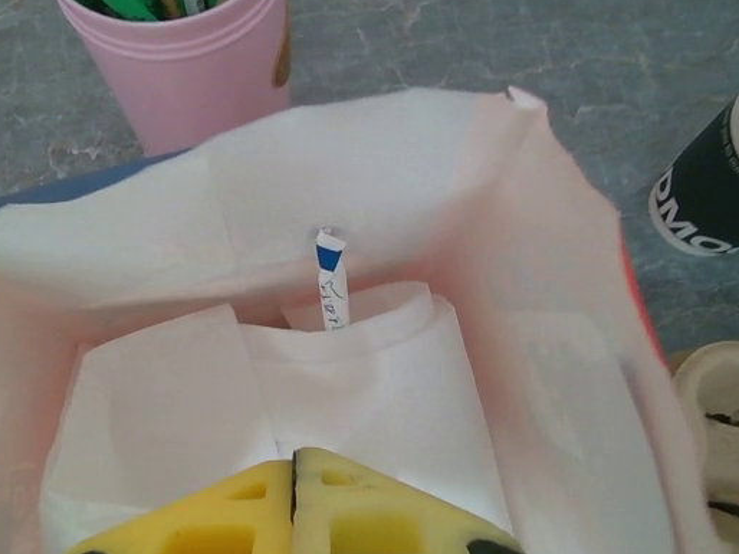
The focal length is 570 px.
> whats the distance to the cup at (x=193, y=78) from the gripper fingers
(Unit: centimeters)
approx 21.5 cm
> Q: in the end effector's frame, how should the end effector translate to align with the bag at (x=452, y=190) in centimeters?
Go 2.7 cm to the right and 4.0 cm up.
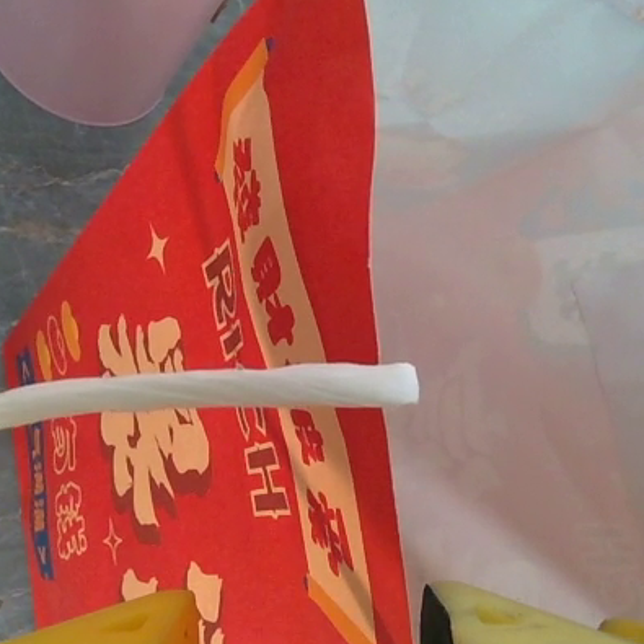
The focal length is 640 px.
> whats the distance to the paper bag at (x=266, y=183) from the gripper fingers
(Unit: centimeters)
approx 6.9 cm
